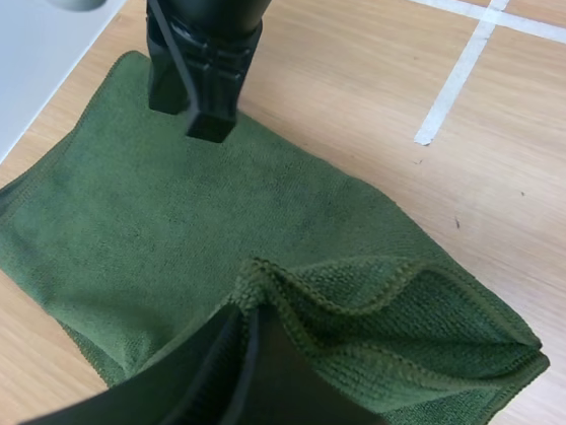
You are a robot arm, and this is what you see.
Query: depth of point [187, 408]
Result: 2.5 in
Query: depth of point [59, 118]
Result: 13.5 in
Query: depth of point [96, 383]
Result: 10.3 in
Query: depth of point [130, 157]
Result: 12.0 in
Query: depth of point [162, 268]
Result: 10.7 in
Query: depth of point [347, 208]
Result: 10.2 in
